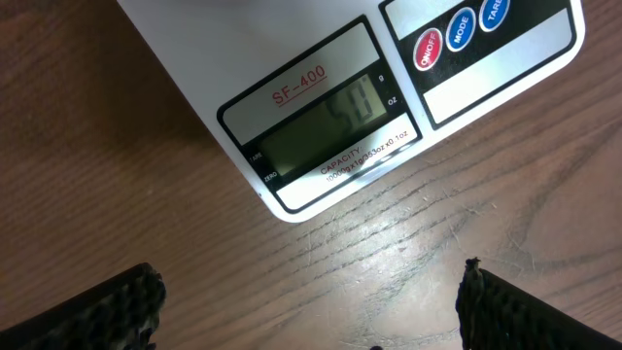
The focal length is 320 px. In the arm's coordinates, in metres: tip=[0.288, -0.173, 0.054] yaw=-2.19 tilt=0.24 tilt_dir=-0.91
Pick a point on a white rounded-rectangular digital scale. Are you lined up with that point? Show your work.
White rounded-rectangular digital scale: at (328, 84)
Where the gripper would land: (303, 224)
Error right in the image ≈ 0.009 m
Error up in the image ≈ 0.061 m
Image right, in the arm's axes = (cos(yaw), sin(yaw)) = (cos(-2.19), sin(-2.19)) = (-0.580, -0.814)
Image up, in the arm's axes = (-sin(yaw), cos(yaw)) = (0.814, -0.580)
Move = error right * image right + error up * image up = 0.009 * (-0.580, -0.814) + 0.061 * (0.814, -0.580) = (0.044, -0.043) m
Goal = tip + move = (0.288, -0.173) + (0.044, -0.043) = (0.332, -0.216) m
Distance to move = sqrt(0.044^2 + (-0.043)^2) = 0.062 m
Lined up (within 0.02 m)? 0.062 >= 0.02, so no
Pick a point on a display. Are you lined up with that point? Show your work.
Display: at (323, 129)
Where the gripper would land: (303, 224)
Error right in the image ≈ 0.008 m
Error up in the image ≈ 0.042 m
Image right, in the arm's axes = (cos(yaw), sin(yaw)) = (cos(-2.19), sin(-2.19)) = (-0.580, -0.814)
Image up, in the arm's axes = (-sin(yaw), cos(yaw)) = (0.814, -0.580)
Move = error right * image right + error up * image up = 0.008 * (-0.580, -0.814) + 0.042 * (0.814, -0.580) = (0.030, -0.031) m
Goal = tip + move = (0.288, -0.173) + (0.030, -0.031) = (0.318, -0.204) m
Distance to move = sqrt(0.030^2 + (-0.031)^2) = 0.043 m
Lined up (within 0.02 m)? 0.043 >= 0.02, so no
